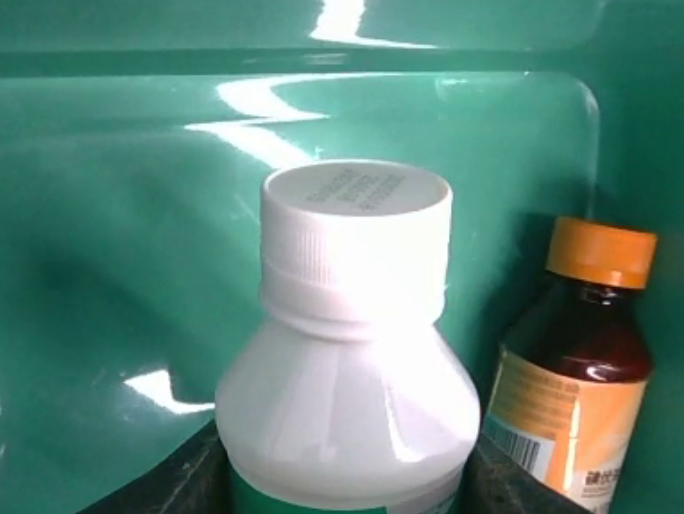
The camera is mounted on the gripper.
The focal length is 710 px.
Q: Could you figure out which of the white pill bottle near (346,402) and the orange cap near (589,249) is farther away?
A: The orange cap.
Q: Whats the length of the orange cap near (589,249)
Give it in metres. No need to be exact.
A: 0.03 m.
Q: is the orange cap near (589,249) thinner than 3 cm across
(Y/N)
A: Y.
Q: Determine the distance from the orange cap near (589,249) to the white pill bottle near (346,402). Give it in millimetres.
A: 115 mm.
